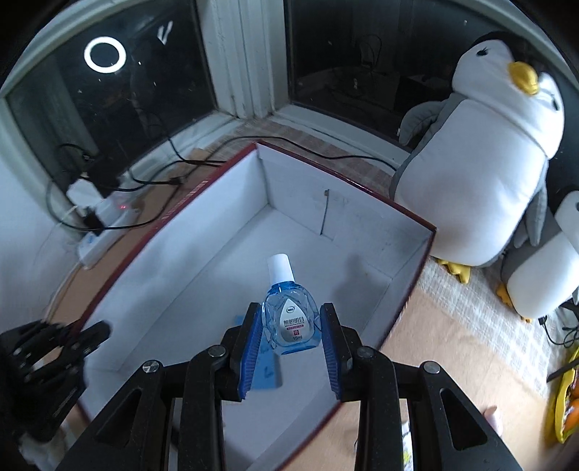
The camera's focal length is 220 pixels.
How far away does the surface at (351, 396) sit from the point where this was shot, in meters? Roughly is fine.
approx. 0.06 meters
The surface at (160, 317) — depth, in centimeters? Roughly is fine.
approx. 22 centimeters
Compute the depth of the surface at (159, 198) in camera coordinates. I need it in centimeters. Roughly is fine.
approx. 32 centimeters
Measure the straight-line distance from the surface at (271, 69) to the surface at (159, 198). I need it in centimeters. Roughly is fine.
approx. 32 centimeters
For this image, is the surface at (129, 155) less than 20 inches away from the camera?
yep
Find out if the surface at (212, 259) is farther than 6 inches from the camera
yep
